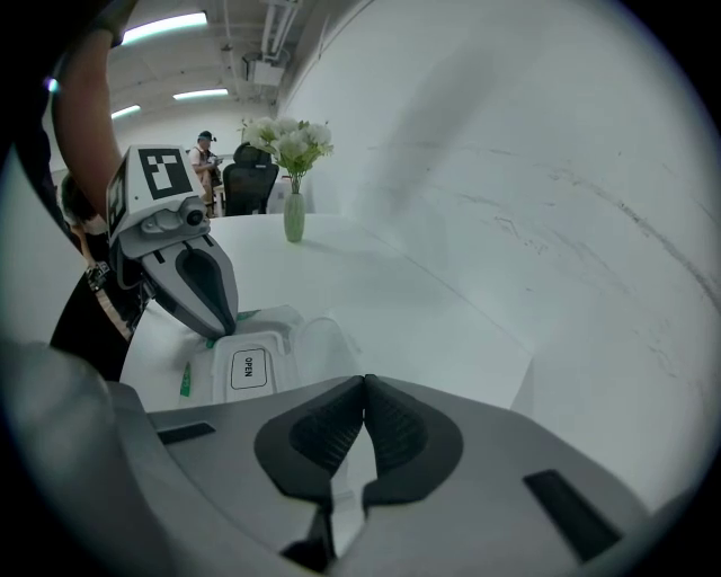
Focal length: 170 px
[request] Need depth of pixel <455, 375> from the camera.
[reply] 21.0cm or so.
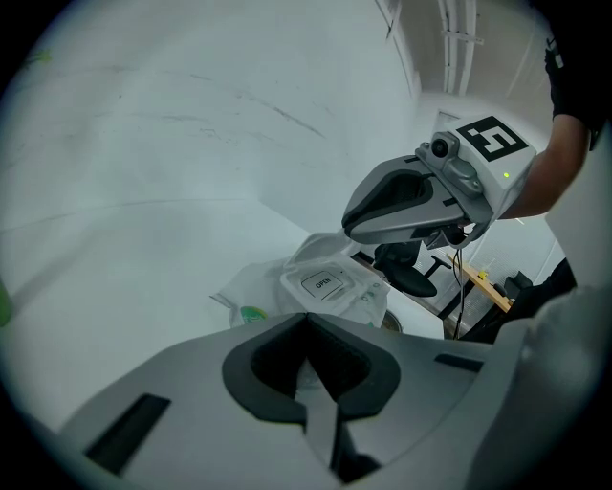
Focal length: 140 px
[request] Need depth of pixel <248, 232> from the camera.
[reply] 29.7cm or so.
